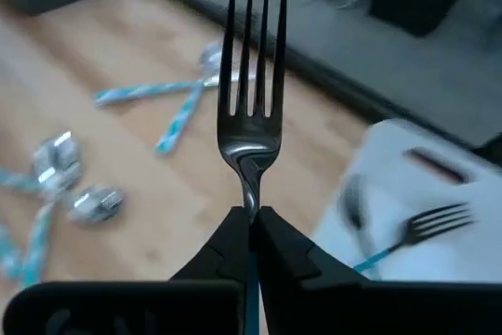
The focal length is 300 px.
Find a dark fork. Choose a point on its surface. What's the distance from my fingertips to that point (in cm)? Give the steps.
Where the fingertips would meet: at (253, 219), depth ≈ 10.9 cm
Dark fork: at (443, 219), depth ≈ 28.3 cm
Forward = object depth - fingertip depth = 28.3 - 10.9 = 17.4 cm
Right of the fingertips ≈ 19.8 cm
Down from the fingertips ≈ 3.0 cm
Distance = √(forward² + right² + down²) = √(17.4² + 19.8² + 3.0²) = 26.5 cm
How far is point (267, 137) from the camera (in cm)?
11.7
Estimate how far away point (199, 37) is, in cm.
45.2
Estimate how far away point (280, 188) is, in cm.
31.4
